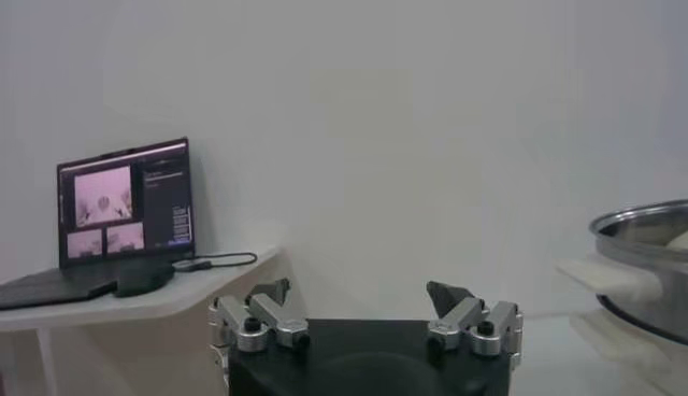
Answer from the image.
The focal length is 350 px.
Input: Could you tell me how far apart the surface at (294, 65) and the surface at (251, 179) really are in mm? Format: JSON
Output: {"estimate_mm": 261}
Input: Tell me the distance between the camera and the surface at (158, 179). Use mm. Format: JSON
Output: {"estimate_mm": 792}
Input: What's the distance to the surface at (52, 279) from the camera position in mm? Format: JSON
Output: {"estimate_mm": 691}
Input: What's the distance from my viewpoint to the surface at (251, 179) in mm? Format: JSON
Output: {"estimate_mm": 778}
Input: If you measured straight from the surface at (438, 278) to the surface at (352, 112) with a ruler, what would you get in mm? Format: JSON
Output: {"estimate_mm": 371}
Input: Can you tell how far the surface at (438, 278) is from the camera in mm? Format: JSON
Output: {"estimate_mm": 690}
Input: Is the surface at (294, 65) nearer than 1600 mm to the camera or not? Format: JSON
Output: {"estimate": true}
